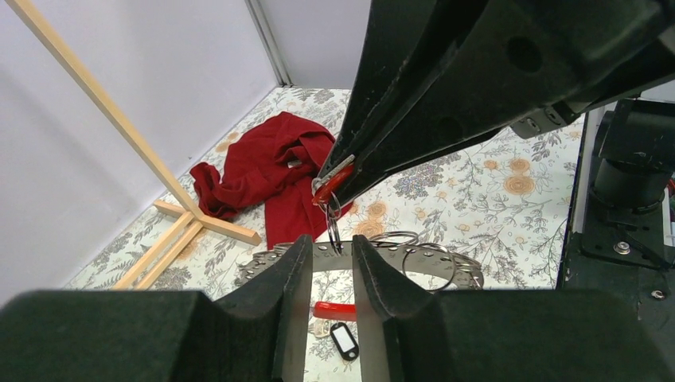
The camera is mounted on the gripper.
What distance separates the surface at <573, 22> from the camera, in cm? Answer: It's 5.0 centimetres away.
By how much does the camera's distance to the surface at <86, 261> exceed its distance to the surface at <373, 220>, in cm? Answer: By about 11.8 centimetres.
Is the surface at <172, 180> further away from the camera than the surface at <92, 195>? (yes/no) Answer: no
Is the surface at <365, 212> more distant from the camera than 23 centimetres? (yes/no) Answer: yes
